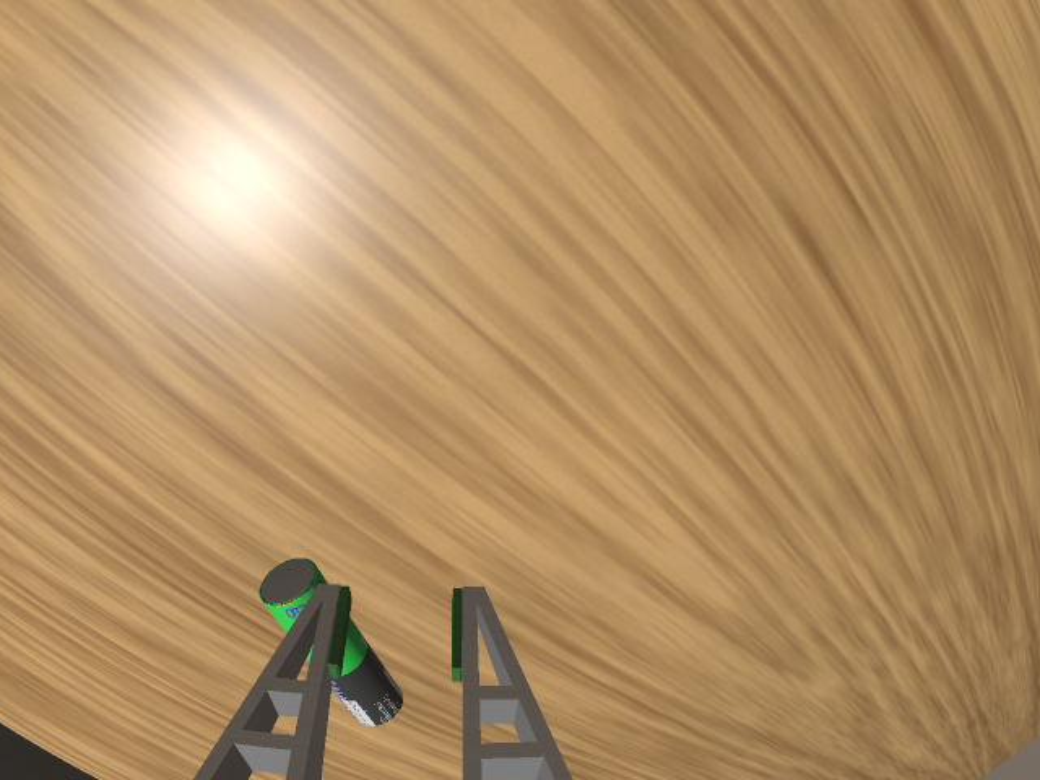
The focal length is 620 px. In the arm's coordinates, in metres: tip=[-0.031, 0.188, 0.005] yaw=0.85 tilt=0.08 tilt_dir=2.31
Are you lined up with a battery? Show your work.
Battery: pixel (359, 663)
Going straight down, the gripper lands at: (412, 461)
Error right in the picture ~ -0.018 m
Error up in the picture ~ -0.065 m
Picture right, in the arm's axes = (cos(yaw), sin(yaw)) = (cos(0.85), sin(0.85)) = (0.660, 0.751)
Picture up, in the arm's axes = (-sin(yaw), cos(yaw)) = (-0.751, 0.660)
Move = error right * picture right + error up * picture up = -0.018 * (0.660, 0.751) + (-0.065) * (-0.751, 0.660) = (0.037, -0.056) m
New position = tip + move = (-0.031, 0.188) + (0.037, -0.056) = (0.006, 0.132) m
Length of the move = sqrt(0.037**2 + (-0.056)**2) = 0.067 m
Lined up (within 0.02 m)? 0.067 >= 0.02, so no
